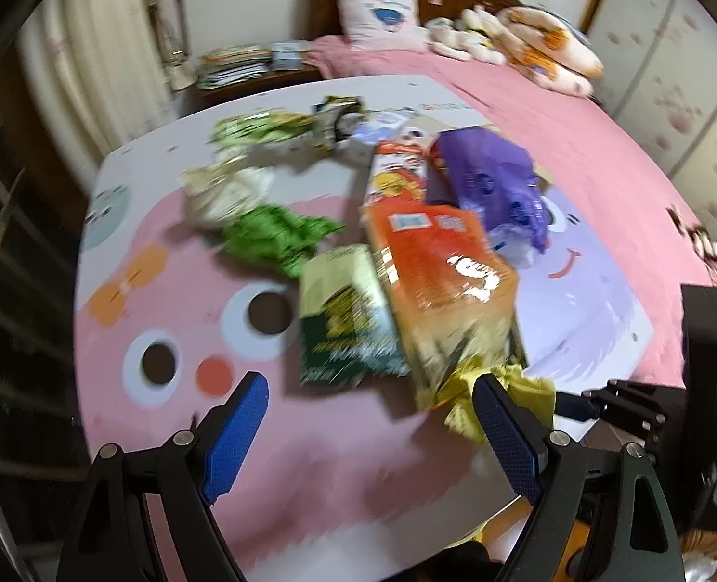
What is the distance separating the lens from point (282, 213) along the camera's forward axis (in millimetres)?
241

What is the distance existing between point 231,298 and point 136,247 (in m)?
0.146

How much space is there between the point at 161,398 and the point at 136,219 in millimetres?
215

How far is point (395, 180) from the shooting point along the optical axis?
24.6 centimetres

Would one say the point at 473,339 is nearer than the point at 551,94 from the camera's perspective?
Yes

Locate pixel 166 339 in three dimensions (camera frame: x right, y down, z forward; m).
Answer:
(-0.162, 0.040, 0.211)

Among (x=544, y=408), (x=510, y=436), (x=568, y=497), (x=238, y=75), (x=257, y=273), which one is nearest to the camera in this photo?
(x=568, y=497)

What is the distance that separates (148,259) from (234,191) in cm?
11.6

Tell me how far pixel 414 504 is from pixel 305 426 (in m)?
0.097

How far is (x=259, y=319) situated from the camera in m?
0.227

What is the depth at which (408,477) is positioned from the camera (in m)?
0.176

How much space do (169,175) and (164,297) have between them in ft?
0.612

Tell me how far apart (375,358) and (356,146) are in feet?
0.762

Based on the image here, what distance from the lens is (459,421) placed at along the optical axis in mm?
171

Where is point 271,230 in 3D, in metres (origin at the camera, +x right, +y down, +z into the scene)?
(-0.071, -0.050, 0.234)

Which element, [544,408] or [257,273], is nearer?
[544,408]

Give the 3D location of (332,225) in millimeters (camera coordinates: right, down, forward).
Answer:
(-24, -59, 264)

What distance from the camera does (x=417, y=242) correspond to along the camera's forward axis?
20.9 cm

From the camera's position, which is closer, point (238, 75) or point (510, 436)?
point (510, 436)

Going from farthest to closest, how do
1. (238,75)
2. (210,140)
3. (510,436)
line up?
(238,75)
(210,140)
(510,436)

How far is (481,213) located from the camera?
0.248m

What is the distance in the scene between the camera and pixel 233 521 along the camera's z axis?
0.491 ft

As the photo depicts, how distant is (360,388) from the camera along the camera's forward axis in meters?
0.206
